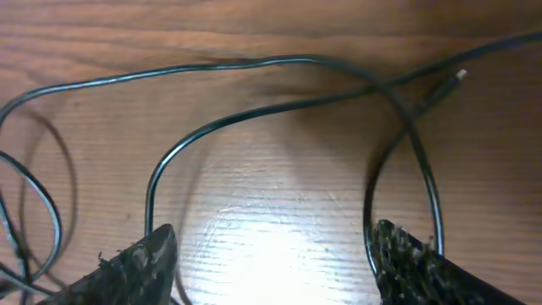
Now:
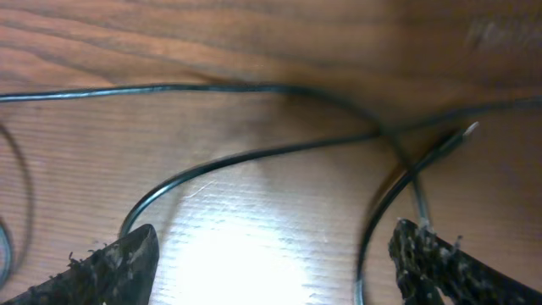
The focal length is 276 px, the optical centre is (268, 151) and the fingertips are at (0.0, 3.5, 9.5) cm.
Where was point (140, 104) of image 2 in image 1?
[159, 91]
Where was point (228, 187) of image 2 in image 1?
[240, 156]
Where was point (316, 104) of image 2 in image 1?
[313, 71]
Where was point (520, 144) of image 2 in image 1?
[510, 83]
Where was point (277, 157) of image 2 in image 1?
[280, 117]
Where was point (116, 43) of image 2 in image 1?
[136, 41]
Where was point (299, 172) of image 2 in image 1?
[302, 135]
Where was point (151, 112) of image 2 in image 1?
[169, 96]
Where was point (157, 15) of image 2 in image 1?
[169, 12]
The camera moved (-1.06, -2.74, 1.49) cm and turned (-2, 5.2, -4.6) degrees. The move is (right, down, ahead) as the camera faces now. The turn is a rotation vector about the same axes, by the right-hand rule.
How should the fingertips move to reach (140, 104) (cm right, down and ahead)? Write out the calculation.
In image 1: (159, 91)
Lens distortion: small
Without the rotation = (159, 91) rotated by (2, -5.2, 4.6) degrees = (134, 68)
Parallax in y = 68 - 104 = -36 px
Pixels from centre = 68 - 151 = -83 px
Depth = (focal length · move down - pixels from centre · move ahead) / parallax = (276 · (-2.74) - (-83) · 1.49) / (-36) = (-756.24 - (-123.67)) / (-36) = -632.57 / (-36) = 17.6 cm
Right of the camera = (x - centre x) · depth / focal length = (140 - 268) · 17.6 / 276 = -8.2 cm
Down from the camera = (y - centre y) · depth / focal length = (104 - 151) · 17.6 / 276 = -3.0 cm
Offset = (right, down, depth) - fingertips = (-8.2, -3.0, 17.6) - (0.0, 3.5, 9.5) = (-8.2, -6.5, 8.1) cm
Between the fingers? no
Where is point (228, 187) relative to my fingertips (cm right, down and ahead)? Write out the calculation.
In image 1: (240, 156)
Lens distortion: small
Without the rotation = (240, 156) rotated by (2, -5.2, 4.6) degrees = (214, 143)
Parallax in y = 143 - 187 = -44 px
Pixels from centre = 143 - 151 = -8 px
Depth = (focal length · move down - pixels from centre · move ahead) / parallax = (276 · (-2.74) - (-8) · 1.49) / (-44) = (-756.24 - (-11.92)) / (-44) = -744.32 / (-44) = 16.9 cm
Right of the camera = (x - centre x) · depth / focal length = (228 - 268) · 16.9 / 276 = -2.4 cm
Down from the camera = (y - centre y) · depth / focal length = (187 - 151) · 16.9 / 276 = 2.2 cm
Offset = (right, down, depth) - fingertips = (-2.4, 2.2, 16.9) - (0.0, 3.5, 9.5) = (-2.4, -1.3, 7.4) cm
Between the fingers? no
